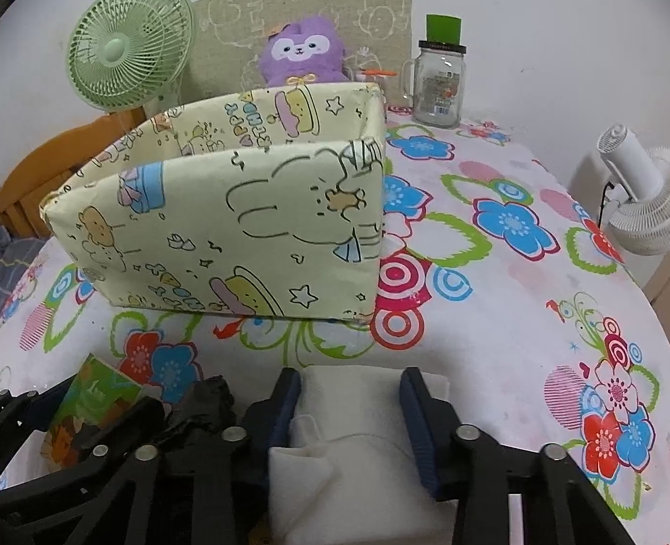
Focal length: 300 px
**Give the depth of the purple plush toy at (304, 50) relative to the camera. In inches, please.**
about 14.7 inches

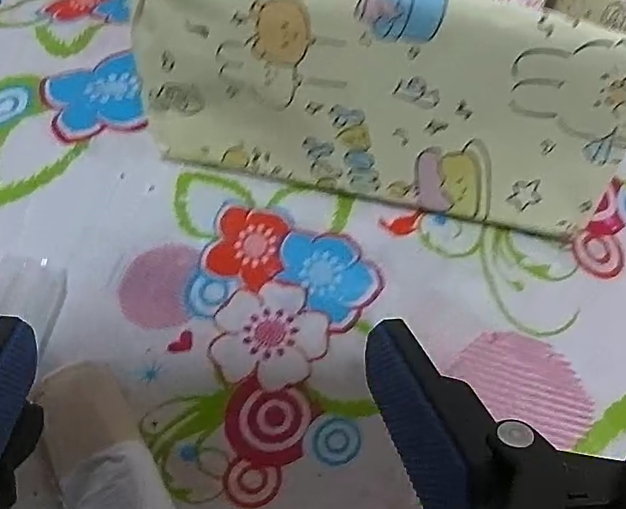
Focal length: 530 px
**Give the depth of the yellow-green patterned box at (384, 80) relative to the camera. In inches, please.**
about 6.9 inches

